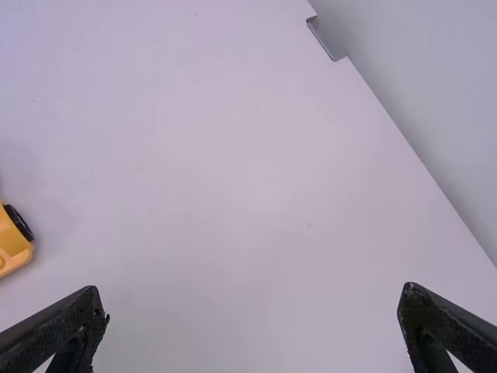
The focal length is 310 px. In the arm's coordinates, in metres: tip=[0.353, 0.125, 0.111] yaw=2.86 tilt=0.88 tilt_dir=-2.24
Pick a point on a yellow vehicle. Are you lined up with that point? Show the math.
Yellow vehicle: pixel (12, 242)
Where the gripper would land if it went straight down: (168, 300)
Gap right in the image ~ -0.096 m
Gap up in the image ~ 0.032 m
Image right, in the arm's axes = (cos(yaw), sin(yaw)) = (cos(2.86), sin(2.86)) = (-0.961, 0.278)
Image up, in the arm's axes = (-sin(yaw), cos(yaw)) = (-0.278, -0.961)
Move = gap right * image right + gap up * image up = -0.096 * (-0.961, 0.278) + 0.032 * (-0.278, -0.961) = (0.083, -0.057) m
Goal = tip + move = (0.353, 0.125) + (0.083, -0.057) = (0.436, 0.068) m
Length of the move = sqrt(0.083**2 + (-0.057)**2) = 0.101 m
Lined up (within 0.02 m)? 0.101 >= 0.02, so no
